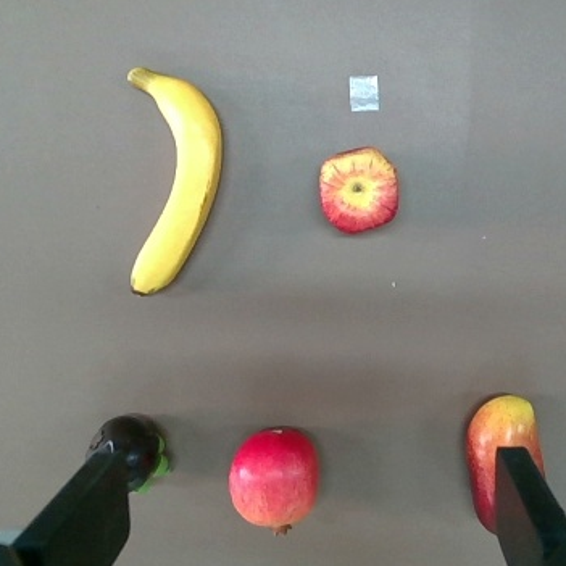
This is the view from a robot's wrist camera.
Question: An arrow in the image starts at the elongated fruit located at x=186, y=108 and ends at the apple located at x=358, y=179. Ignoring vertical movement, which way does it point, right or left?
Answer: right

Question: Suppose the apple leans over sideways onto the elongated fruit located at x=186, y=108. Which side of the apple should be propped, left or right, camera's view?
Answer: left

